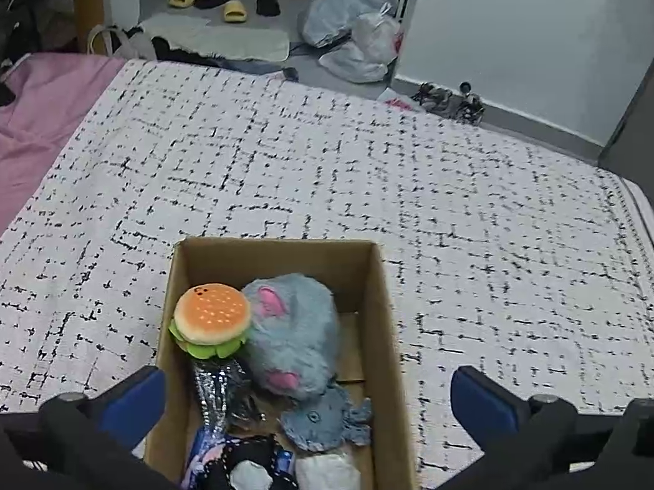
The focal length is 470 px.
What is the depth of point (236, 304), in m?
0.318
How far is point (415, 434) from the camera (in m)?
0.357
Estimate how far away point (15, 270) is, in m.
0.415
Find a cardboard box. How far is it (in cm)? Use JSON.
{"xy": [385, 319], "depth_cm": 32.0}
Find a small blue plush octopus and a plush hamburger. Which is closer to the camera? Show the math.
Small blue plush octopus: at (327, 421), depth ≈ 33.0 cm
Plush hamburger: at (211, 319), depth ≈ 30.0 cm
Compare the depths: 30.0 < 33.0
Answer: plush hamburger
